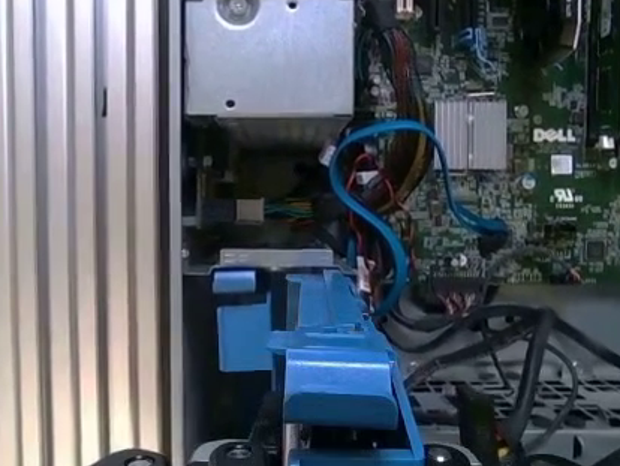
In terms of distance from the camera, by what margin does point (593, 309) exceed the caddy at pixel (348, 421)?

approximately 28.4 centimeters

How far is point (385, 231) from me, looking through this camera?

approximately 26.6 centimeters

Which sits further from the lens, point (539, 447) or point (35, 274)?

point (35, 274)

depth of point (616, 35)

approximately 34.9 centimeters

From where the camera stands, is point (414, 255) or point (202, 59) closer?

point (202, 59)

